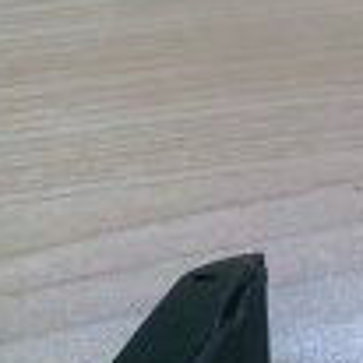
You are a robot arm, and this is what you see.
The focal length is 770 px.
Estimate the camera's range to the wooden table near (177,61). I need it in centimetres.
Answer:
Approximately 15.0 cm.
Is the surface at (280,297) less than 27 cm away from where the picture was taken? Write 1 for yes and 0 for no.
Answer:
1
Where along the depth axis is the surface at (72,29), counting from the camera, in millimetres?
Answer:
Around 160 mm.
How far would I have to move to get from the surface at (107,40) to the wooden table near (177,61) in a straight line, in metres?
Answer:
They're about 0.015 m apart.
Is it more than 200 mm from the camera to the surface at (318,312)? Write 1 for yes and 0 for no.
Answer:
0
